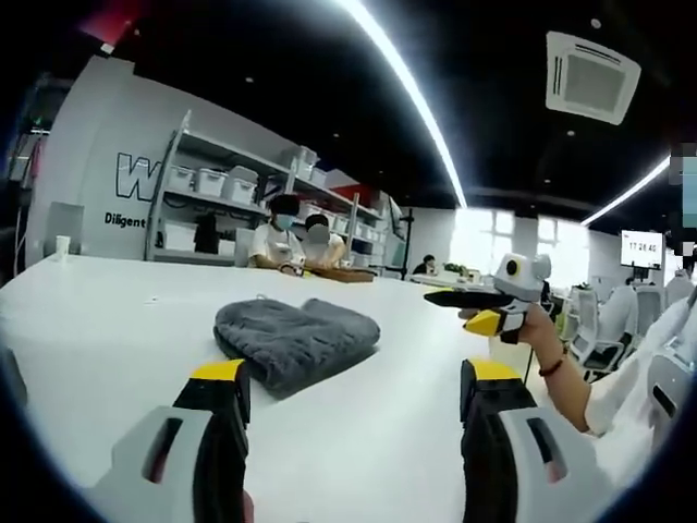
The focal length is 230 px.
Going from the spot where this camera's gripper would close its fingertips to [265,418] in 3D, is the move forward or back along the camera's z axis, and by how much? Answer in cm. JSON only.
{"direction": "forward", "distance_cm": 4.5}

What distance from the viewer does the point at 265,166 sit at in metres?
2.428

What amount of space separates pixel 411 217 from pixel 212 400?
7.937 feet

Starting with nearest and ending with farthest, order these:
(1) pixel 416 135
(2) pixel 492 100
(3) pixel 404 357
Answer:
(3) pixel 404 357, (2) pixel 492 100, (1) pixel 416 135

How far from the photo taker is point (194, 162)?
2.015m

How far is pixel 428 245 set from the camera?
5.793 metres

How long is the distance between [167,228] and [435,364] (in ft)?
7.708

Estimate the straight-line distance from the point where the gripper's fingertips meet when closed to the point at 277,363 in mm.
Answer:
130

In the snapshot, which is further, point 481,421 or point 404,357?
point 404,357

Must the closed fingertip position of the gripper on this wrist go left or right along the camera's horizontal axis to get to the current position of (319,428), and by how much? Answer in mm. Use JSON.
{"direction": "left", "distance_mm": 28}

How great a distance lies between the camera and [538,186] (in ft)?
11.202

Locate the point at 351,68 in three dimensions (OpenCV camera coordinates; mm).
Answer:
(-13, -2020, 1792)

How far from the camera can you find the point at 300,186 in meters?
3.139

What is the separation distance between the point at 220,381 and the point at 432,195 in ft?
19.916

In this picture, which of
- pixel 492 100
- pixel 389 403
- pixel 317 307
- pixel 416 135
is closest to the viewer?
pixel 389 403

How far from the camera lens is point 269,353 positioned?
0.731 feet

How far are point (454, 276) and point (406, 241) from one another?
1509mm

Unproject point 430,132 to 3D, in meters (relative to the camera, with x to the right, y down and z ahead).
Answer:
(0.958, -1.573, 2.395)

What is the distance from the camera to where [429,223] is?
5.850 m

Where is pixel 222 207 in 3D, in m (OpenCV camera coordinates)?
(-1.565, -0.645, 2.420)

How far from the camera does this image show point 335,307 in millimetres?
431

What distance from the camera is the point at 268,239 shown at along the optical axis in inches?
67.45

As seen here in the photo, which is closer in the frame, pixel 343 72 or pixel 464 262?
pixel 343 72

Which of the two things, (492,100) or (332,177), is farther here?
(332,177)

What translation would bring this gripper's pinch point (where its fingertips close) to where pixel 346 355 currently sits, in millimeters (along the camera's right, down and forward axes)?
(-5, 84, 185)

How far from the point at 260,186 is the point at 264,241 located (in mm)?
1699

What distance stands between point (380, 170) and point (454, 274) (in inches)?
100.60
